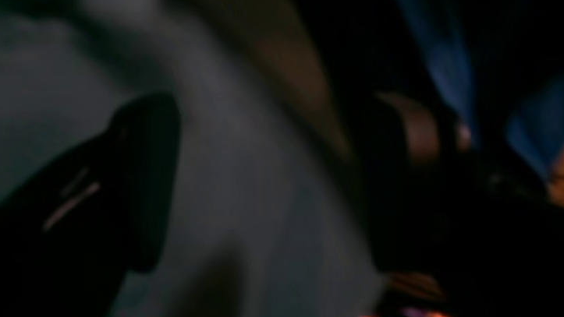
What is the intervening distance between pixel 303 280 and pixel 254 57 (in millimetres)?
85

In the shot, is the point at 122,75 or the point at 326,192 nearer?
the point at 122,75

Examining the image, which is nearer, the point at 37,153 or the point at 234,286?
the point at 37,153

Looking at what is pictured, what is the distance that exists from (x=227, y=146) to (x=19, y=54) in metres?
0.06

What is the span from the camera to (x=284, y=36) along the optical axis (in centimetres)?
14.1

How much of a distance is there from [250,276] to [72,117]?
7.7 centimetres

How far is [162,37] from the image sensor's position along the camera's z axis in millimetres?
117

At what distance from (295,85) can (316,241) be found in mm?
60

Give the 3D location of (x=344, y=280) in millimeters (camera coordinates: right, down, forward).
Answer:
(26, 50, 176)

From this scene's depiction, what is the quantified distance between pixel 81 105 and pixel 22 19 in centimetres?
2.3

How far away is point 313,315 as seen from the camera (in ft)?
0.55

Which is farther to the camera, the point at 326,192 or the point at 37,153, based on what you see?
the point at 326,192

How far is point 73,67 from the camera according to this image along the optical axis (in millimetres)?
105

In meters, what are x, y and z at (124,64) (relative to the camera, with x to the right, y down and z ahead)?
(-0.042, -0.025, 0.112)

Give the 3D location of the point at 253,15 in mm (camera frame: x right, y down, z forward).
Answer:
(-9, -45, 133)

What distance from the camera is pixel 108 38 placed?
0.11 meters

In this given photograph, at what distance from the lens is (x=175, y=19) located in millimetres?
118

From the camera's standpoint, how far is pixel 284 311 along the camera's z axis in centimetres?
15.9

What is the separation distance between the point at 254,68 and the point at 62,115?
0.191ft

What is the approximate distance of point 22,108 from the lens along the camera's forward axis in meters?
0.10

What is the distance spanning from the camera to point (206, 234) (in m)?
0.14
